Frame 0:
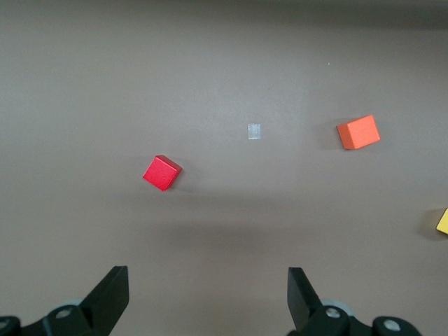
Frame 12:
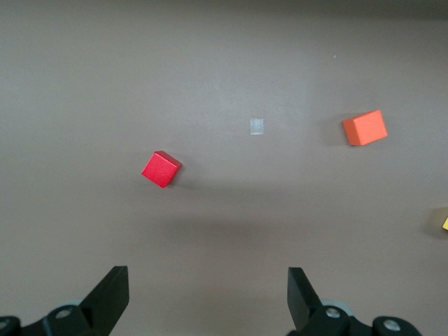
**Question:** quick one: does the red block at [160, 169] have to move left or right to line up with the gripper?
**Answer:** right

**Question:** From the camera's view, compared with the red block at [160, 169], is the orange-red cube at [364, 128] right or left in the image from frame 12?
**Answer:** right

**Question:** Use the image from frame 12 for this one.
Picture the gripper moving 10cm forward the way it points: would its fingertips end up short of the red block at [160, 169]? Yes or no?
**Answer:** Yes

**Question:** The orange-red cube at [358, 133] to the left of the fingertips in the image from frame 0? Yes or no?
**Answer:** No

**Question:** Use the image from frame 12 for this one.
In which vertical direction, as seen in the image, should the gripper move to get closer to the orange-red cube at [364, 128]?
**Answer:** up

